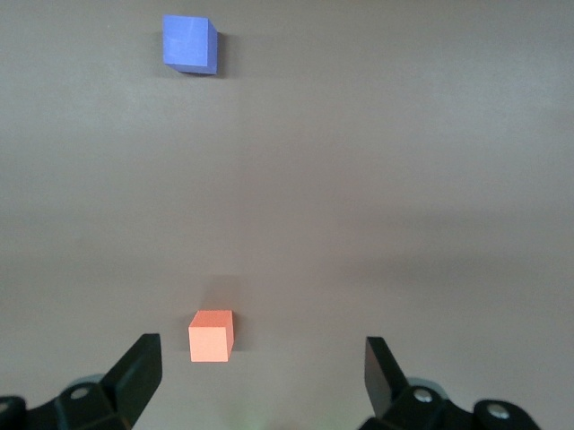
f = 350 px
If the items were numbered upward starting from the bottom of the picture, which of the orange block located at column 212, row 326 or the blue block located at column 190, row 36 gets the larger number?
The blue block.
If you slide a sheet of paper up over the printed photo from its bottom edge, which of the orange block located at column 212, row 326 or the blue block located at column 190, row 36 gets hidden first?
The orange block.
